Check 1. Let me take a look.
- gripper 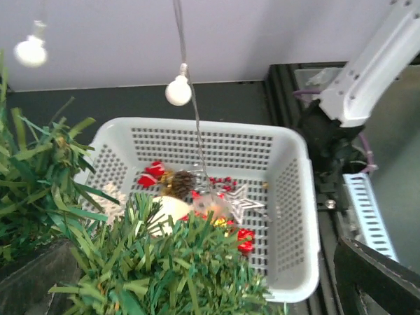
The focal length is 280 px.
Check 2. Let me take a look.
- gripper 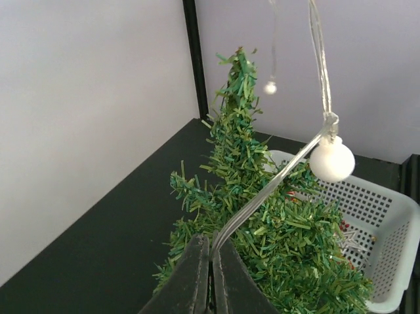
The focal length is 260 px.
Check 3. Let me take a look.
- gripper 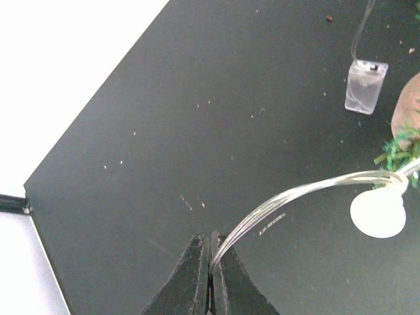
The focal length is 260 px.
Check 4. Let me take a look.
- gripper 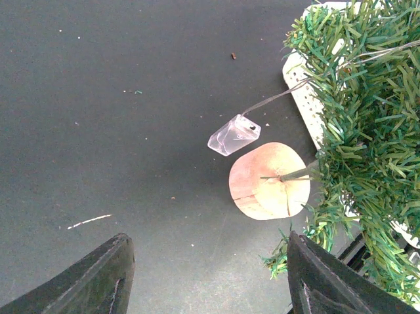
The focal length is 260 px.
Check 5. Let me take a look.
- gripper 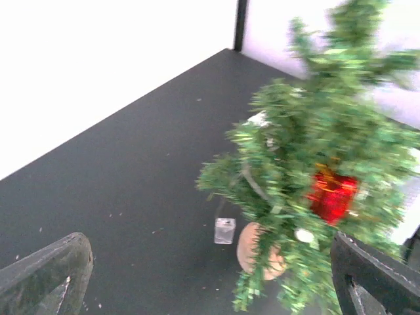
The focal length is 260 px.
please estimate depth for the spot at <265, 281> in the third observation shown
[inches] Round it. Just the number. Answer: 12
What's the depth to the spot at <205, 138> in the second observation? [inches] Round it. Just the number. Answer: 37
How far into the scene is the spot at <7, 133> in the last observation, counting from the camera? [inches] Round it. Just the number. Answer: 22
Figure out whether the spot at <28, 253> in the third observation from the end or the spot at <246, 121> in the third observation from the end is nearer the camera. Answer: spot at <246, 121> in the third observation from the end
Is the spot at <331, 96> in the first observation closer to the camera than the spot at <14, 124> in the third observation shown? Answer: yes
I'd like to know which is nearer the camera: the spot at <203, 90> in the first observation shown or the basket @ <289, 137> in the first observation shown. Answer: basket @ <289, 137> in the first observation shown
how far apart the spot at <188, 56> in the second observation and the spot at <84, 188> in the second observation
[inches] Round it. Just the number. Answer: 22
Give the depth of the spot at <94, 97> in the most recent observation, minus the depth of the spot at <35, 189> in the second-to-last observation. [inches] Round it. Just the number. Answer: 17
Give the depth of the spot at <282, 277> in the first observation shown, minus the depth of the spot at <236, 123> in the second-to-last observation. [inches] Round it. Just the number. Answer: 4
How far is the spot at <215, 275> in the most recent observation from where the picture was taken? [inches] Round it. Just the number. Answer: 18
